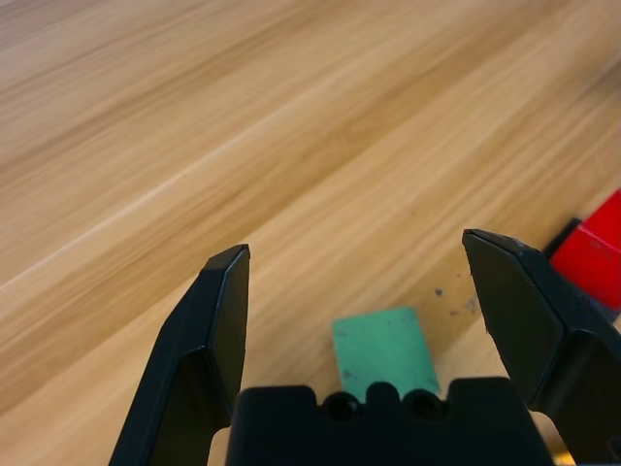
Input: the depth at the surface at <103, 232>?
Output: 27.1 cm
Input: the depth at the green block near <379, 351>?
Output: 16.6 cm
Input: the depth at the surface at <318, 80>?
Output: 35.3 cm
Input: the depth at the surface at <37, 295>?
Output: 24.6 cm
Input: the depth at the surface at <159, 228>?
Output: 26.8 cm
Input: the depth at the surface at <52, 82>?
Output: 39.0 cm
